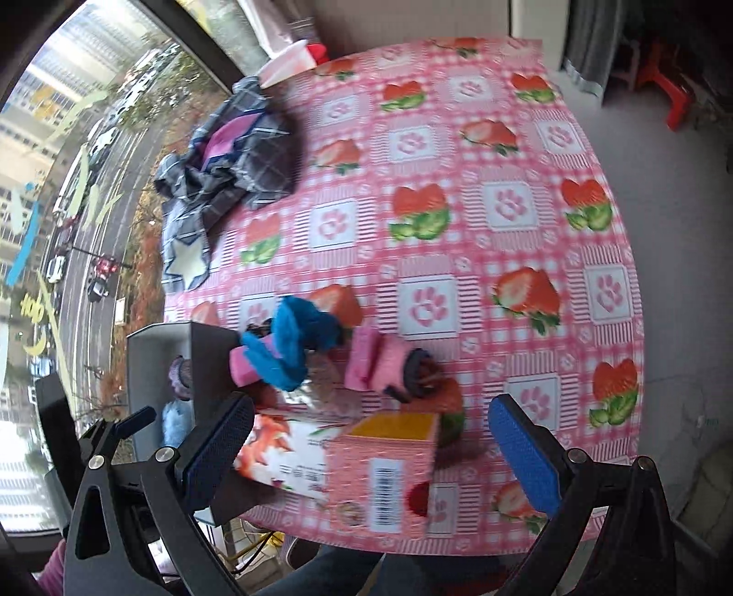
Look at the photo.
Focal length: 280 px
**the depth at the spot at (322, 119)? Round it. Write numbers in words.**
Forty-two centimetres.

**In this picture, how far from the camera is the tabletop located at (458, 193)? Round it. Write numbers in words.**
Thirty-four centimetres.

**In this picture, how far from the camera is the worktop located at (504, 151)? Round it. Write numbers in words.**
Thirty-three centimetres.

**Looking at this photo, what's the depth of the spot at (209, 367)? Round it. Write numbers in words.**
Thirty-three centimetres.

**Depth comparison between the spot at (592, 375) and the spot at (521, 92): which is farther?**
The spot at (521, 92).

